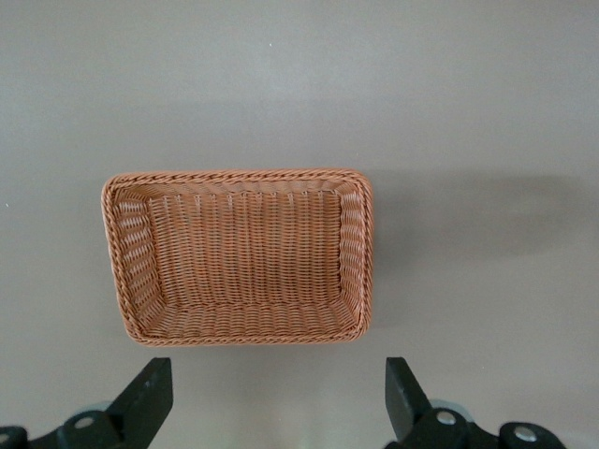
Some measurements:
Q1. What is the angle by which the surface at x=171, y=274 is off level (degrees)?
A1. 1°

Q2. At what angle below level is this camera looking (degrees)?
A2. 76°

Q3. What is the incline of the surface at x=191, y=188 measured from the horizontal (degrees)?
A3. 63°

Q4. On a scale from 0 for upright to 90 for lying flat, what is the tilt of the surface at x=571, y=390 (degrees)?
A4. 90°

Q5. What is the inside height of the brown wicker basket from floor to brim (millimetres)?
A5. 58 mm

